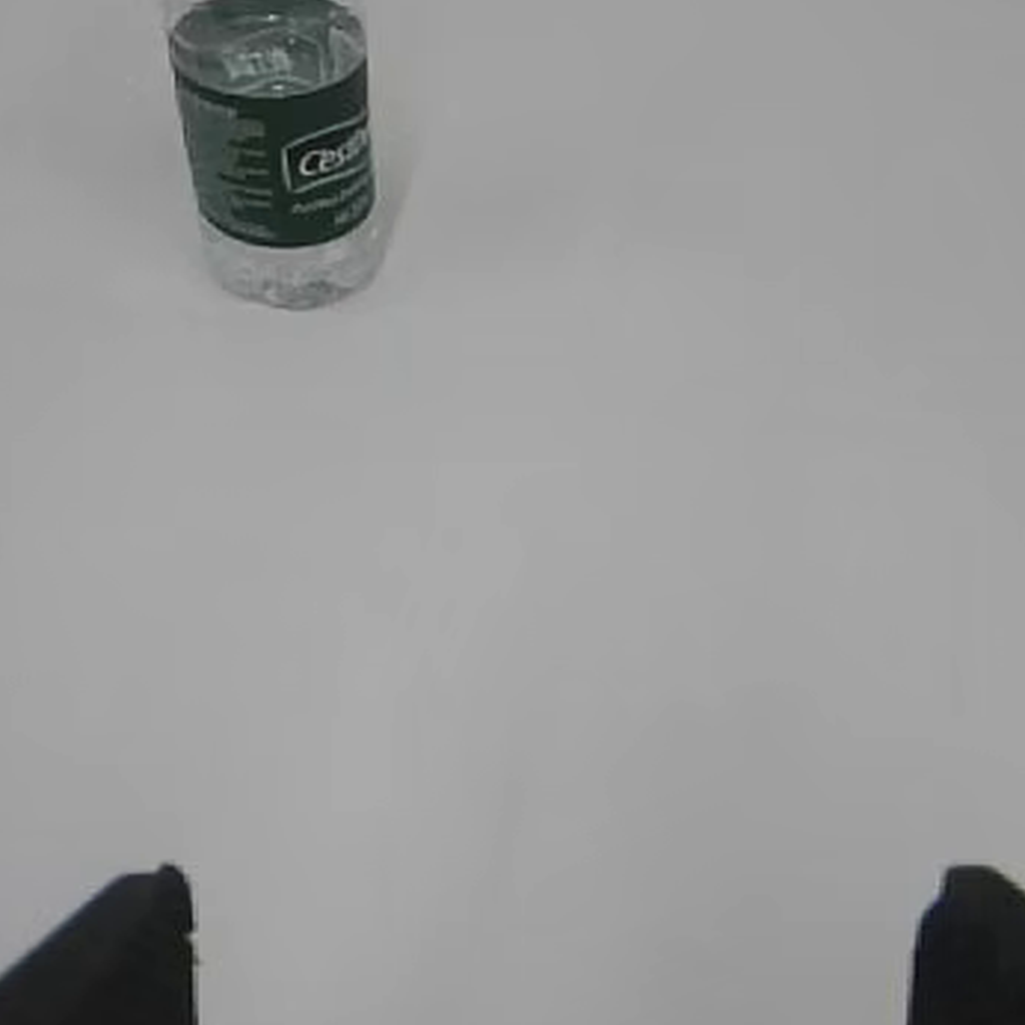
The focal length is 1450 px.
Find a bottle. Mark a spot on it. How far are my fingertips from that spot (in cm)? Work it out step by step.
Where the fingertips would meet: at (547, 920), depth ≈ 12.1 cm
Bottle: at (276, 143), depth ≈ 43.7 cm
Forward = object depth - fingertip depth = 43.7 - 12.1 = 31.6 cm
Right of the fingertips ≈ -8.4 cm
Down from the fingertips ≈ -16.7 cm
Distance = √(forward² + right² + down²) = √(31.6² + (-8.4)² + (-16.7)²) = 36.7 cm
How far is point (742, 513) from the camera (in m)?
0.446
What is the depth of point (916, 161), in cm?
55.8
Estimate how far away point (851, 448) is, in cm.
46.6
